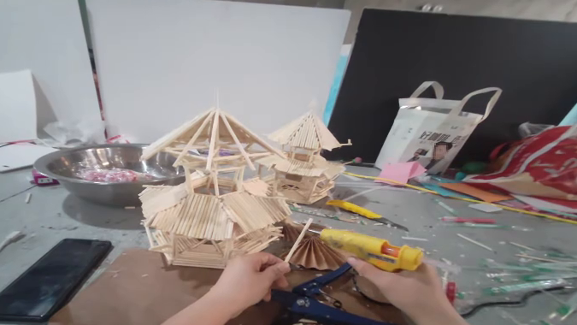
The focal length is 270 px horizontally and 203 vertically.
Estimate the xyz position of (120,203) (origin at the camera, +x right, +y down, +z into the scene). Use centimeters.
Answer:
(-33.8, 10.7, 49.6)

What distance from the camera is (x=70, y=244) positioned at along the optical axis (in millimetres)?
348

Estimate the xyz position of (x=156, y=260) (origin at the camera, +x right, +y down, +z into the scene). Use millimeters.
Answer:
(-195, 193, 354)

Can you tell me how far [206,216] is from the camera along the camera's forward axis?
33.3cm

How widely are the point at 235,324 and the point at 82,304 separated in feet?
0.600

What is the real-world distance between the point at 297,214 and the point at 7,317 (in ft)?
1.614

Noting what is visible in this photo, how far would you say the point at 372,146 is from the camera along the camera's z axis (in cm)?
109.3

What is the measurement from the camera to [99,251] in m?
0.346

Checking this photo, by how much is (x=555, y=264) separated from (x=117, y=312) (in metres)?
0.709

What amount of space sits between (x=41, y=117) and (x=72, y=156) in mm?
584

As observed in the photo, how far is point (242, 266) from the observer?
26.8 cm

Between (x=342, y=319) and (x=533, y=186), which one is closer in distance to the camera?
(x=342, y=319)

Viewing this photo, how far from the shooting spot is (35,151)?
74.5 cm

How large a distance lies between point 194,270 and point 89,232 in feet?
0.715

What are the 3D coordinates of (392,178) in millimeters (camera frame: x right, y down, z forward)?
(314, 73, 903)

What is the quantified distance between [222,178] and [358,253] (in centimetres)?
25.3

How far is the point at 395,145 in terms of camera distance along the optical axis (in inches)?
40.20

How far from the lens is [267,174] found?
2.300 ft

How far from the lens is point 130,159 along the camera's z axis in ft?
1.977

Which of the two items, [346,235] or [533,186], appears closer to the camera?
[346,235]
